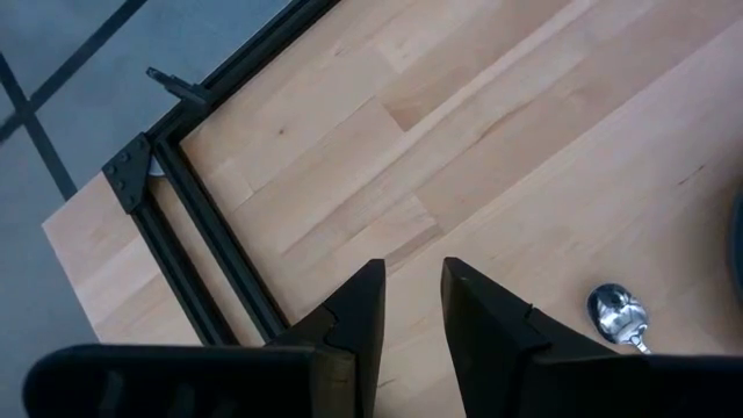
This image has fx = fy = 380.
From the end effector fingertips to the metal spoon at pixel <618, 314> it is 24.8 centimeters.
